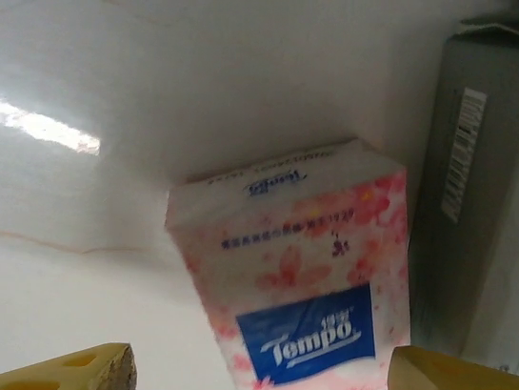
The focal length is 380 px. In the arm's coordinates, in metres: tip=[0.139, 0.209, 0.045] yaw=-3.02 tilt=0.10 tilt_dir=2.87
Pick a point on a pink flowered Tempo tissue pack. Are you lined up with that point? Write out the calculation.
Pink flowered Tempo tissue pack: at (291, 242)
Spot straight below the gripper: (261, 357)
Error right in the picture ≈ 0.006 m
Error up in the picture ≈ 0.034 m
Picture right, in the arm's axes = (cos(yaw), sin(yaw)) = (cos(-3.02), sin(-3.02)) = (-0.993, -0.121)
Picture up, in the arm's axes = (-sin(yaw), cos(yaw)) = (0.121, -0.993)
Move = error right × picture right + error up × picture up = 0.006 × (-0.993, -0.121) + 0.034 × (0.121, -0.993) = (-0.002, -0.034) m
Target = tip + move = (0.139, 0.209) + (-0.002, -0.034) = (0.137, 0.175) m
Distance to move = √((-0.002)² + (-0.034)²) = 0.034 m
Lined up (within 0.02 m)? 0.034 ≥ 0.02, so no
